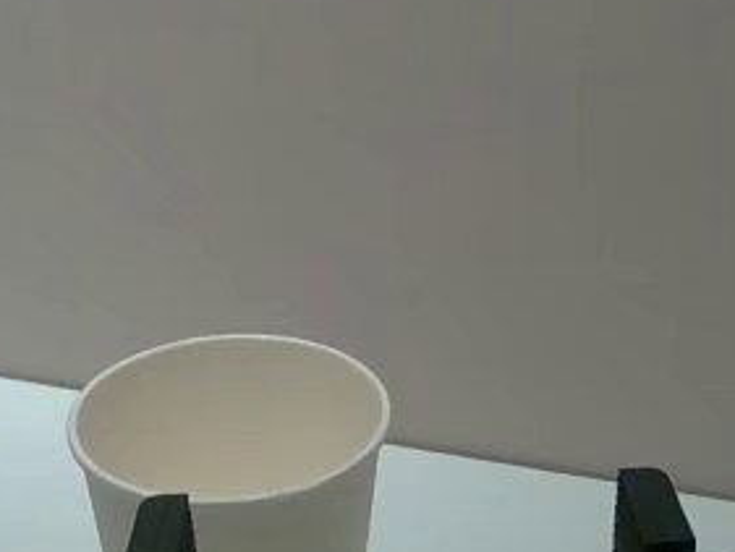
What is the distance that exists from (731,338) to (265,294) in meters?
0.202

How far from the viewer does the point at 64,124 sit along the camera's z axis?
0.467m

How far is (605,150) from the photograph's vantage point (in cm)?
40.2

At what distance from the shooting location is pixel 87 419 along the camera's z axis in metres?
0.299

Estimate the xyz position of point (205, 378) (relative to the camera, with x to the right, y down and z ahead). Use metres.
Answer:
(-0.051, 0.032, 0.328)

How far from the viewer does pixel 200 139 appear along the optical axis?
450 millimetres

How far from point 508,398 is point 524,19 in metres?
0.167

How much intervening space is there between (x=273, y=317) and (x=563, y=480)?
0.486ft

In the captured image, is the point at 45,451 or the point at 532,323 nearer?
the point at 532,323

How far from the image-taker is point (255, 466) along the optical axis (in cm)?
33.7

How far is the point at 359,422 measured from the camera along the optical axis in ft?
1.017

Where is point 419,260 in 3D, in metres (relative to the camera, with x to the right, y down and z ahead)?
(0.023, -0.007, 0.444)

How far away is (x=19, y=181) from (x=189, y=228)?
8.8cm

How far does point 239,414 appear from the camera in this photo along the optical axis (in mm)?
332

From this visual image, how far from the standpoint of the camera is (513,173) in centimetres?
41.6

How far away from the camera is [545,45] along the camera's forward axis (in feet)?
1.285

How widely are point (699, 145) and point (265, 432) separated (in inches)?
7.74

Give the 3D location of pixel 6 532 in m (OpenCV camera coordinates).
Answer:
(-0.146, 0.104, 0.426)

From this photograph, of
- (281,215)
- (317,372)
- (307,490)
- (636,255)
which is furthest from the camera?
(281,215)

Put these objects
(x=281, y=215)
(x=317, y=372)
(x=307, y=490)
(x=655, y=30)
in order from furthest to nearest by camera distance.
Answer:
(x=281, y=215), (x=655, y=30), (x=317, y=372), (x=307, y=490)

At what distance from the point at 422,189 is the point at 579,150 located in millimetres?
67

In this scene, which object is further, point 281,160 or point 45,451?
point 45,451

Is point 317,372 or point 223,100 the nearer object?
point 317,372
